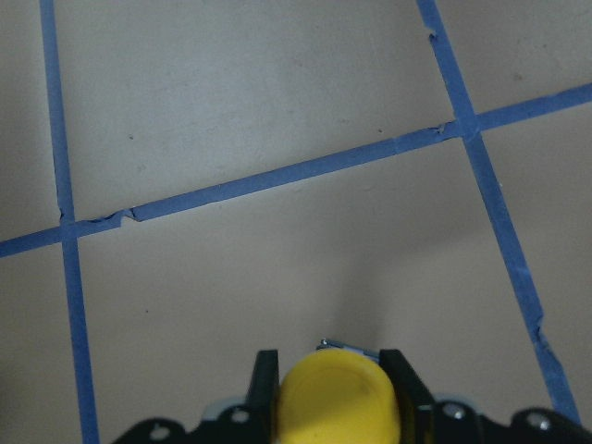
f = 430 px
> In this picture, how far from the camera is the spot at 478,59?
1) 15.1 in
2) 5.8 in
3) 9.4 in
3
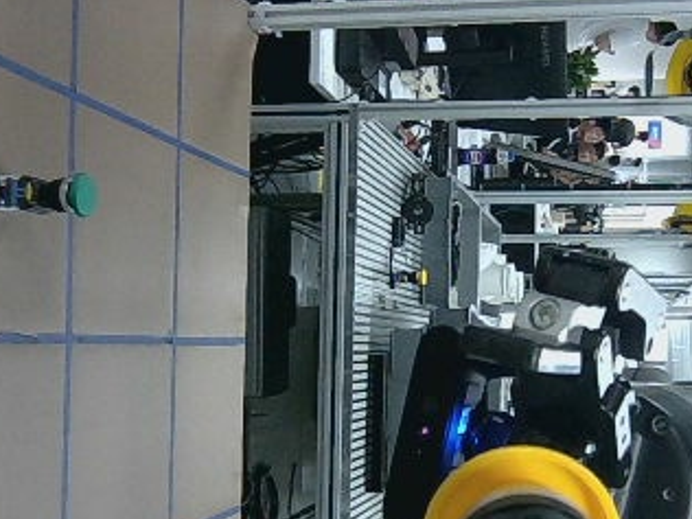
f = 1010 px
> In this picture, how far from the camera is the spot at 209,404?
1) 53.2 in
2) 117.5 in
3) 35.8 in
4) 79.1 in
1
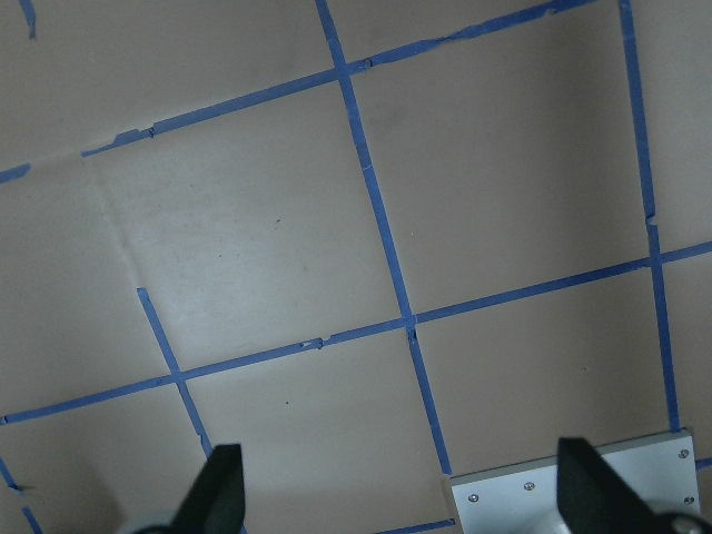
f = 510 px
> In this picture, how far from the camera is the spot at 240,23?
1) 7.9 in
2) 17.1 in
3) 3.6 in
2
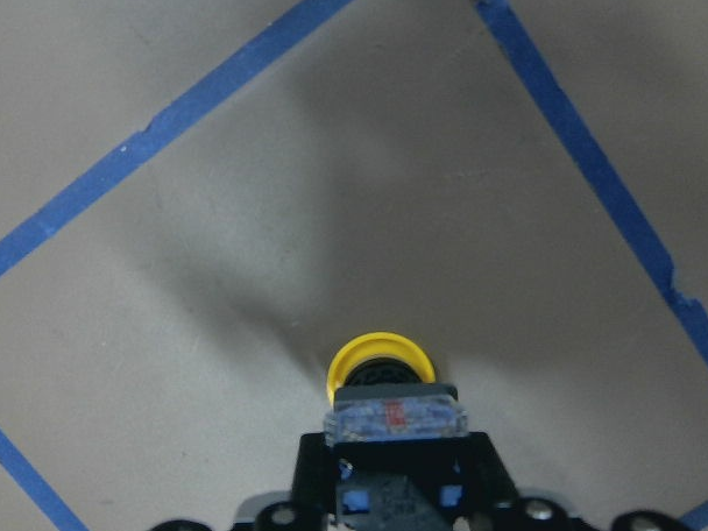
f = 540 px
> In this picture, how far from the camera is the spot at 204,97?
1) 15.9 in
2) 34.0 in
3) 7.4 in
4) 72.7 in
3
